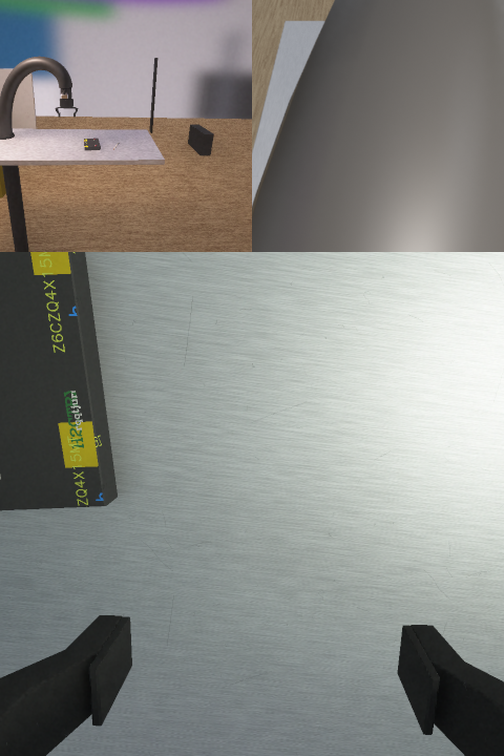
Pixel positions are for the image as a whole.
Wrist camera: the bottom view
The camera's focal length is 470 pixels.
Prompt: Give the lateral move that would center the gripper on the box at [11, 377]. In centimeters, please.
Response: 13 to the left

Prompt: tcp to the box at [11, 377] along the approach axis, how far
In centimeters, please. Leave out the unit.
Response: 13

Prompt: Please report the up or down distance, in the wrist camera image, between the gripper's pointing line and the box at [11, 377]. In centimeters, please.
Response: 7 up

